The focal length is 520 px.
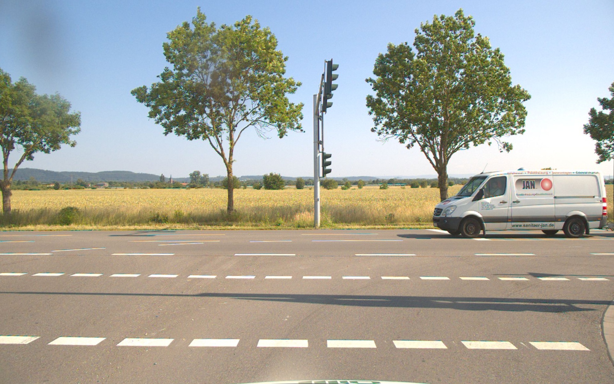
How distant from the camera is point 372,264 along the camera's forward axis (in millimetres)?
11045

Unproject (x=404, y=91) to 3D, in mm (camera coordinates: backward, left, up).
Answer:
(-32875, -5900, 5900)

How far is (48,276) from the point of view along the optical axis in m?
9.19

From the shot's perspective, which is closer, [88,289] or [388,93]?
[88,289]

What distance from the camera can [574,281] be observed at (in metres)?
8.81

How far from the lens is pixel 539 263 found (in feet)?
35.9

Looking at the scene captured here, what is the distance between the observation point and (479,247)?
14509 millimetres

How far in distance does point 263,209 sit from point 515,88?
63.1 ft

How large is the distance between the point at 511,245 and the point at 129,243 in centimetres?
1145

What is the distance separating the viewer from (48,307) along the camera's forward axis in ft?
22.2

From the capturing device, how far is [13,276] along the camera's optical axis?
923 cm

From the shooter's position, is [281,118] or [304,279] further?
[281,118]

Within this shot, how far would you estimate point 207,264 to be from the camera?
10862mm

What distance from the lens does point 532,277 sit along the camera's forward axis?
362 inches

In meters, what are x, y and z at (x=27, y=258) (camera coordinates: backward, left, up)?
(-11.88, 6.54, -1.52)

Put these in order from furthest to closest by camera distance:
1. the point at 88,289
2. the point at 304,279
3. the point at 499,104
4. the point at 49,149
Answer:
the point at 49,149, the point at 499,104, the point at 304,279, the point at 88,289

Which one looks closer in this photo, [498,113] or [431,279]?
[431,279]

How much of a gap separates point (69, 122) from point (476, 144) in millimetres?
29094

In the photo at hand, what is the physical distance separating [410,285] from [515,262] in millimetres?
4010

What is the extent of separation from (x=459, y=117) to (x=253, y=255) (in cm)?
2438

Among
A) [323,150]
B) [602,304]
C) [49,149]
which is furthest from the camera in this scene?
[49,149]

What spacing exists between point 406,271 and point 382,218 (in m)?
23.5

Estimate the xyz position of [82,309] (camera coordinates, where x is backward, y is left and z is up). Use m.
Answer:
(-6.64, 2.96, -1.48)
